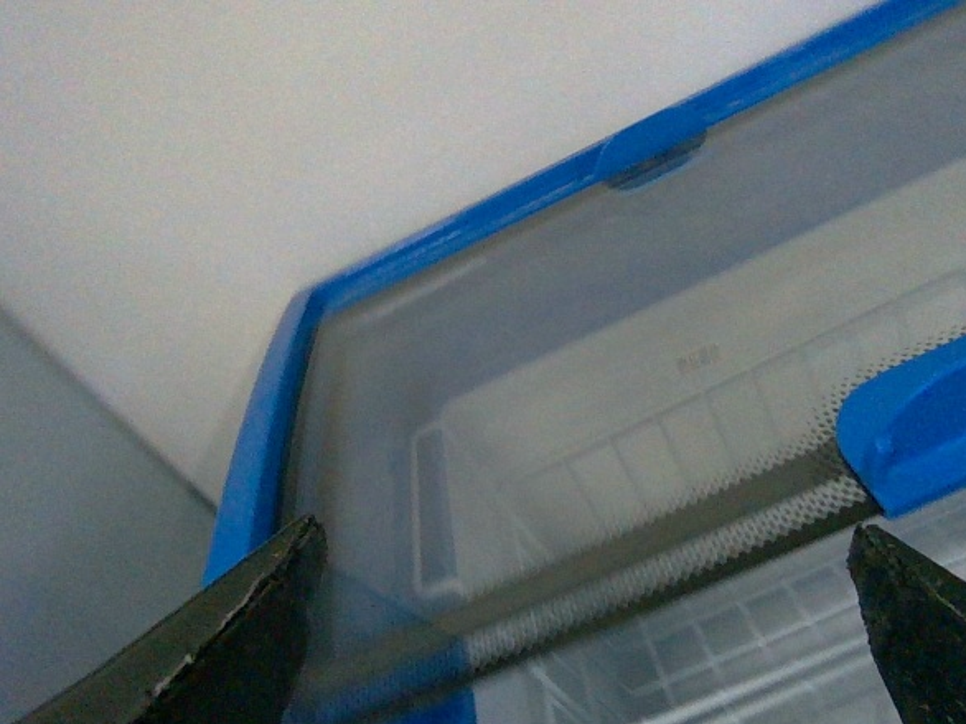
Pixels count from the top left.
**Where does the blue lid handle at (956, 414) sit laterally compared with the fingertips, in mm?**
From here, 104 mm right.

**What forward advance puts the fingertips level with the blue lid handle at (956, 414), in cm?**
Around 6.9 cm forward.

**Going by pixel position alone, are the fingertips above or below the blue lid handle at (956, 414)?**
In the picture, the fingertips are below the blue lid handle at (956, 414).

